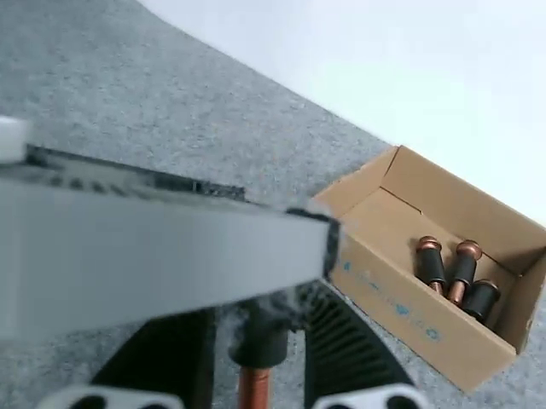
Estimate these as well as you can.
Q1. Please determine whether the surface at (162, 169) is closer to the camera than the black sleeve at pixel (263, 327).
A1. no

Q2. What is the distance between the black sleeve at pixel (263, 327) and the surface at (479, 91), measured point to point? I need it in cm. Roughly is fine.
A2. 40 centimeters

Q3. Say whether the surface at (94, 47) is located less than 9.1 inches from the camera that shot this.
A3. no

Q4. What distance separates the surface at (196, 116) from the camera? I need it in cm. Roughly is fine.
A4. 43 centimeters

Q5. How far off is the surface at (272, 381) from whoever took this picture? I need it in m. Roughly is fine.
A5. 0.22 meters

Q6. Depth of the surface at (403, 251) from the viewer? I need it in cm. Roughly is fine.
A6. 33 centimeters

